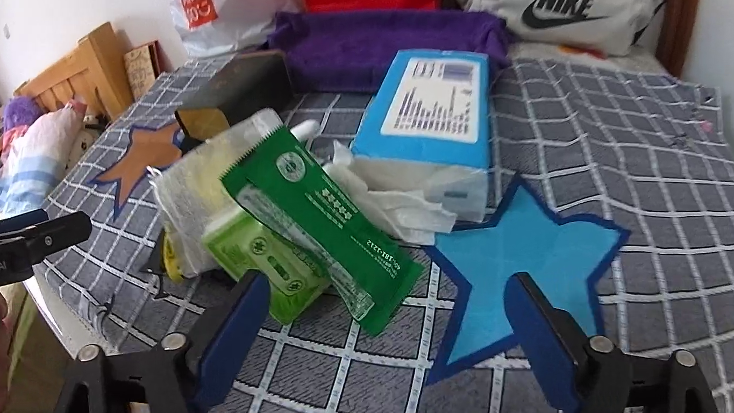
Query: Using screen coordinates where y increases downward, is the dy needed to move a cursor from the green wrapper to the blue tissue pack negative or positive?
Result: Negative.
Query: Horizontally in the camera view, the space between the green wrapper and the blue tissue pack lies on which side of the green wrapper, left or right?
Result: Right.
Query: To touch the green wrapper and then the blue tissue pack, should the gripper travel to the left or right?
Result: Right.
